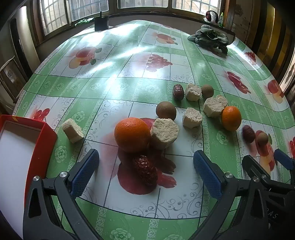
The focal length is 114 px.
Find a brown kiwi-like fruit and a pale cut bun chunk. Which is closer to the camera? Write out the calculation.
Brown kiwi-like fruit: at (166, 111), depth ≈ 12.8 cm
Pale cut bun chunk: at (164, 133), depth ≈ 10.1 cm
Comparison: 10.1 < 12.8
Closer: pale cut bun chunk
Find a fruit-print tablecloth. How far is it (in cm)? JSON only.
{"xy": [118, 78], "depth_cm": 19.4}
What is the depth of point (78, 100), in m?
0.16
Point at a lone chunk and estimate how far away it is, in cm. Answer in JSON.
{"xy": [72, 130], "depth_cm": 10.6}
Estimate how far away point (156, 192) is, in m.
0.09
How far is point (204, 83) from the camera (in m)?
0.19
